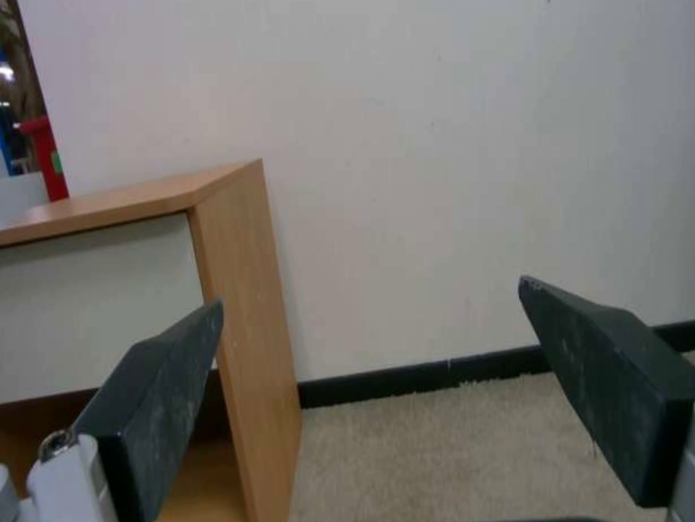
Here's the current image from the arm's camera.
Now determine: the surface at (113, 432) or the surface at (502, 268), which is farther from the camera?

the surface at (502, 268)

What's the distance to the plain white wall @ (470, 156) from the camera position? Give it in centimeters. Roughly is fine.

~73 cm

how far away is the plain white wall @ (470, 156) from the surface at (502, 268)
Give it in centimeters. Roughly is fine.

~20 cm

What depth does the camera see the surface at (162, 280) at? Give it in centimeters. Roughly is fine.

~42 cm

